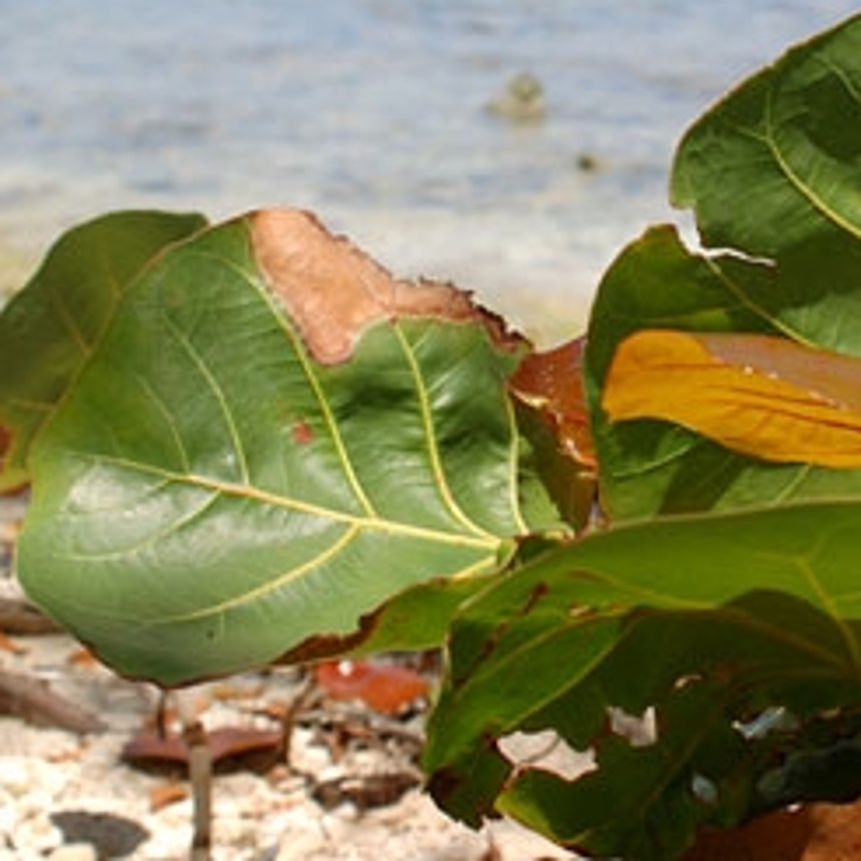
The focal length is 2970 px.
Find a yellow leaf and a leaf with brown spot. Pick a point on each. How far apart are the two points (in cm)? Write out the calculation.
Yellow leaf: at (824, 407), depth ≈ 74.8 cm
Leaf with brown spot: at (278, 456), depth ≈ 83.3 cm
Difference across the image ≈ 15.1 cm
Depth difference = 83.3 − 74.8 = 8.5 cm
Distance = √(difference across the image² + depth difference²) = √(15.1² + 8.5²) = 17.3 cm
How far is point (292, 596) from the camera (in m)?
0.81
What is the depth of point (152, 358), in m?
0.82
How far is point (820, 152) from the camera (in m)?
0.80
